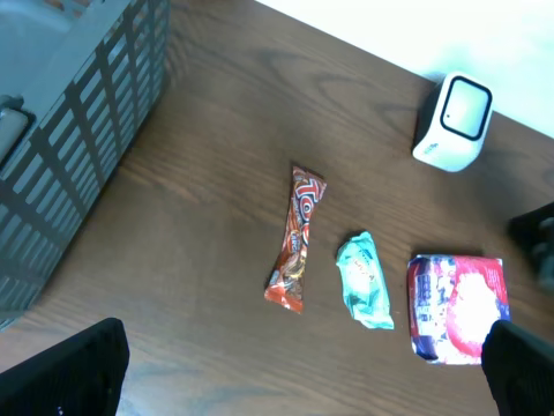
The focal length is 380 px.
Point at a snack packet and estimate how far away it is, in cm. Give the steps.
Pixel: (358, 261)
Edges: (352, 238), (372, 327)
Size in the image = sqrt((372 - 352)**2 + (327 - 238)**2) = 91 px
Actual size ~ 11.4 cm
Depth = focal length * actual size / size in the image = 380 * 11.4 / 91 = 47.6 cm
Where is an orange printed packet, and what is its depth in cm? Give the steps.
Pixel: (283, 292)
Edges: (282, 304), (312, 175)
Size in the image = sqrt((312 - 282)**2 + (304 - 175)**2) = 132 px
Actual size ~ 16.8 cm
Depth = focal length * actual size / size in the image = 380 * 16.8 / 132 = 48.4 cm
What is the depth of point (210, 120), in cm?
51.3
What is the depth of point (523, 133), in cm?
67.7
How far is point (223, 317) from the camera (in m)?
0.438
